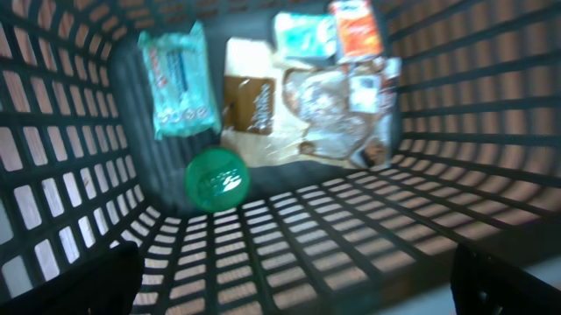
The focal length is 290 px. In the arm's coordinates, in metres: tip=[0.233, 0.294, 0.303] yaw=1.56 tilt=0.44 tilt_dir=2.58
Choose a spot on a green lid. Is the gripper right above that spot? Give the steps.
Green lid: pixel (216, 173)
Spot straight below the gripper: (232, 174)
Error right in the image ≈ -0.015 m
Error up in the image ≈ 0.001 m
Image right, in the arm's axes = (cos(yaw), sin(yaw)) = (cos(1.56), sin(1.56)) = (0.011, 1.000)
Image up, in the arm's axes = (-sin(yaw), cos(yaw)) = (-1.000, 0.011)
Move = error right * image right + error up * image up = -0.015 * (0.011, 1.000) + 0.001 * (-1.000, 0.011) = (-0.001, -0.015) m
Goal = tip + move = (0.233, 0.294) + (-0.001, -0.015) = (0.232, 0.279) m
Distance to move = sqrt((-0.001)^2 + (-0.015)^2) = 0.015 m
Lined up (within 0.02 m)? 0.015 < 0.02, so yes
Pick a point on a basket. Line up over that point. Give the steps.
Basket: pixel (337, 241)
Spot straight below the gripper: (232, 174)
Error right in the image ≈ 0.082 m
Error up in the image ≈ -0.048 m
Image right, in the arm's axes = (cos(yaw), sin(yaw)) = (cos(1.56), sin(1.56)) = (0.011, 1.000)
Image up, in the arm's axes = (-sin(yaw), cos(yaw)) = (-1.000, 0.011)
Move = error right * image right + error up * image up = 0.082 * (0.011, 1.000) + (-0.048) * (-1.000, 0.011) = (0.049, 0.081) m
Goal = tip + move = (0.233, 0.294) + (0.049, 0.081) = (0.282, 0.375) m
Distance to move = sqrt(0.049^2 + 0.081^2) = 0.095 m
Lined up already (within 0.02 m)? 0.095 >= 0.02, so no
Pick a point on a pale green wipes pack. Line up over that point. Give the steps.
Pale green wipes pack: pixel (173, 52)
Spot straight below the gripper: (232, 174)
Error right in the image ≈ -0.060 m
Error up in the image ≈ 0.132 m
Image right, in the arm's axes = (cos(yaw), sin(yaw)) = (cos(1.56), sin(1.56)) = (0.011, 1.000)
Image up, in the arm's axes = (-sin(yaw), cos(yaw)) = (-1.000, 0.011)
Move = error right * image right + error up * image up = -0.060 * (0.011, 1.000) + 0.132 * (-1.000, 0.011) = (-0.133, -0.059) m
Goal = tip + move = (0.233, 0.294) + (-0.133, -0.059) = (0.100, 0.235) m
Distance to move = sqrt((-0.133)^2 + (-0.059)^2) = 0.145 m
Lined up already (within 0.02 m)? 0.145 >= 0.02, so no
